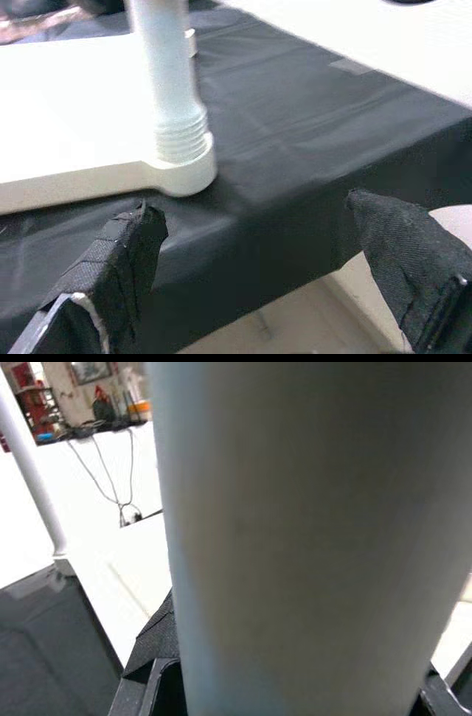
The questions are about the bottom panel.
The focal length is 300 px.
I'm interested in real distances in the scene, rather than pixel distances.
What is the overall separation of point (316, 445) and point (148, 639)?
0.057m

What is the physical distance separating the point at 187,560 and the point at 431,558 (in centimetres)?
4.0

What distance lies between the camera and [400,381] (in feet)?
0.123

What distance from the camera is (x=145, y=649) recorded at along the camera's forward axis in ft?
0.223

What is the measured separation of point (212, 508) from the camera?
4.7 cm

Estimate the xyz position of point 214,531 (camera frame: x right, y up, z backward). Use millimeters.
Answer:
(-4, 1, -48)

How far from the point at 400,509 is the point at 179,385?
0.037 metres

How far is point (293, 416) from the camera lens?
4.0 centimetres

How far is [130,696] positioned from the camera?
0.199 ft

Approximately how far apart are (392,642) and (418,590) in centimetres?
1.1

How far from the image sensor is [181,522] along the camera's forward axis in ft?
0.171

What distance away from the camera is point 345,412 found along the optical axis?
39 millimetres

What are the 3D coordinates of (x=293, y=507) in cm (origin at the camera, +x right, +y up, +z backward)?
(0.8, 0.4, -4.3)

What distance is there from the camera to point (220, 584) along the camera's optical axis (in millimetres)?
52

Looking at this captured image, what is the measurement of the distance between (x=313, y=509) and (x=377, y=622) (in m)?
0.023

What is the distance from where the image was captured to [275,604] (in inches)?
2.00

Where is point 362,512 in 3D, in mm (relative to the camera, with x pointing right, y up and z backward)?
(18, 3, -43)
